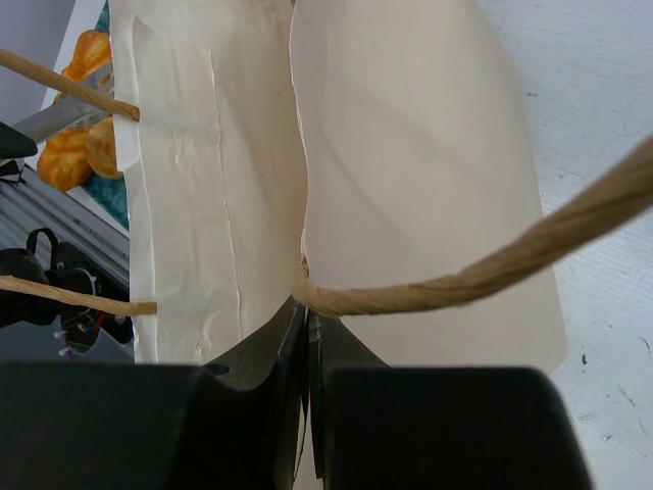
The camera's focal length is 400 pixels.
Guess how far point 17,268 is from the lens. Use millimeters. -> It's 467 millimeters away.
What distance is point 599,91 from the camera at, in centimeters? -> It's 33.4 centimeters away.
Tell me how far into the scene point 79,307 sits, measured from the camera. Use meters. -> Roughly 0.569 meters from the viewpoint.
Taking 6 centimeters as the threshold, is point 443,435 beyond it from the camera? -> no
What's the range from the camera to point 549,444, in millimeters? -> It's roughly 30 millimeters from the lens.
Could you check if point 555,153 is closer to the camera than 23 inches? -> yes
